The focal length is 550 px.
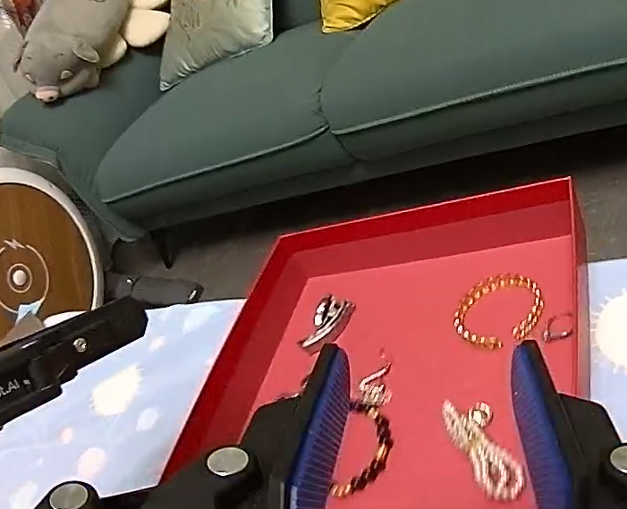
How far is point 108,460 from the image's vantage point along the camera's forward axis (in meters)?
0.434

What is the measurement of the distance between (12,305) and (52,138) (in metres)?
0.439

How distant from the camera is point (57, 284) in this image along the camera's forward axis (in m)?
1.276

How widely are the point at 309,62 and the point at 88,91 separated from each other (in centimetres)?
69.6

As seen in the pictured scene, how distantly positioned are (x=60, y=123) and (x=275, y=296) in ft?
3.773

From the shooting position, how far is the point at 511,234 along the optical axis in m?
0.371

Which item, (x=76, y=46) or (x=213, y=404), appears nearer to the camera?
(x=213, y=404)

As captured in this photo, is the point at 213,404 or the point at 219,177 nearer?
the point at 213,404

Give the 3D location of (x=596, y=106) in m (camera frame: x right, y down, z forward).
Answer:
(0.423, -0.225, 0.733)

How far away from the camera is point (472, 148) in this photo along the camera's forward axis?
2.929 feet

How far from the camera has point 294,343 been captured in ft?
1.391

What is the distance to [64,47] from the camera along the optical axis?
4.049 ft

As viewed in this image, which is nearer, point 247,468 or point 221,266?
point 247,468

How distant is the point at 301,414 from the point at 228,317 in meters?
0.412

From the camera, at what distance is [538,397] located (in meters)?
0.088

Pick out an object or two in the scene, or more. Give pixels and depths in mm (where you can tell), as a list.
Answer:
- pearl strand (487,451)
- tray (428,218): 389 mm

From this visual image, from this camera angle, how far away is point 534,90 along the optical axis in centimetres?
73.5

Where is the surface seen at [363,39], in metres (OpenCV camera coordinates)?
(0.084, -0.401, 0.976)
